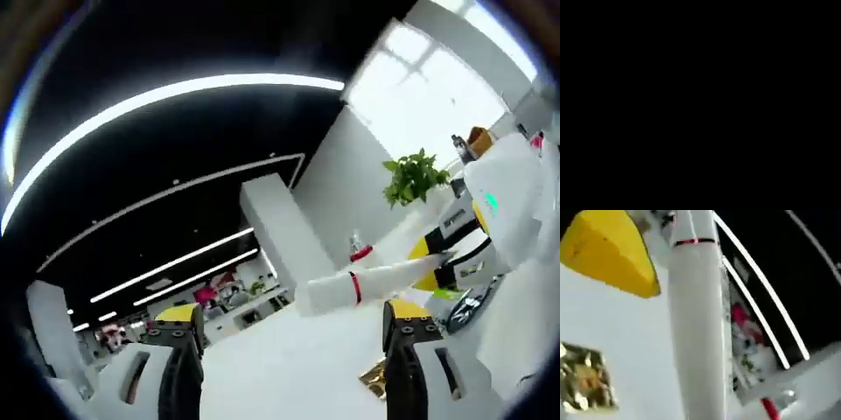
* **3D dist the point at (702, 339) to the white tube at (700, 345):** 0.1 in
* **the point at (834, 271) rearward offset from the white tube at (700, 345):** 79.8 in
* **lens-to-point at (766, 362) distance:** 189.0 in
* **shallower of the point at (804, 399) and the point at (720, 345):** the point at (720, 345)
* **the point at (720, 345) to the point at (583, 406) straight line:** 5.1 in
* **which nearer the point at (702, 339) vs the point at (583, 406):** the point at (702, 339)
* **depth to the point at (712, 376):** 2.6 in
